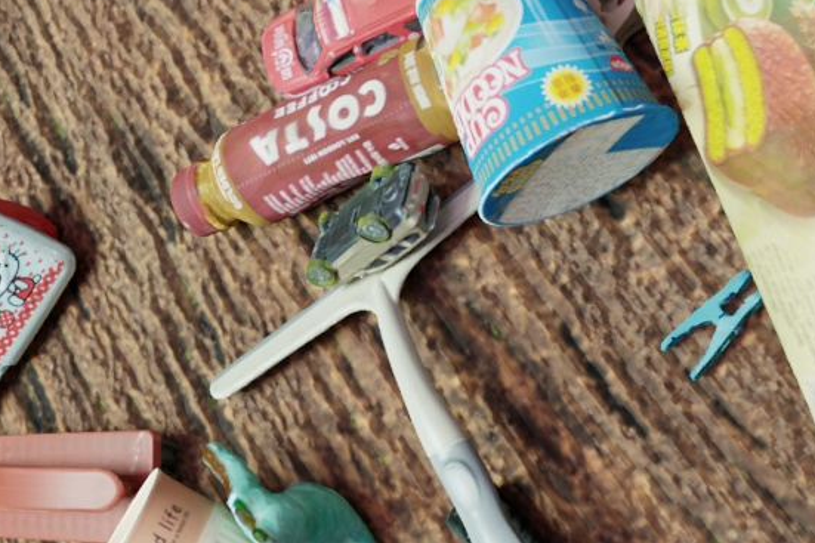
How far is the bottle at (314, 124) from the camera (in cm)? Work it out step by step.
Edge pixels: (175, 213), (439, 81)
Physical size ≈ 15.6 cm
Apparent size = √((439 - 175)² + (213 - 81)²) = 295 px
Focal length ≈ 1360 px
Depth = focal length × physical size / apparent size = 1360 × 15.6 / 295 = 71.9 cm
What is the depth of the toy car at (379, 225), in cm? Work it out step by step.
Edge pixels: (307, 283), (428, 179)
Physical size ≈ 8.1 cm
Apparent size = √((428 - 307)² + (283 - 179)²) = 160 px
Depth = focal length × physical size / apparent size = 1360 × 8.1 / 160 = 68.8 cm
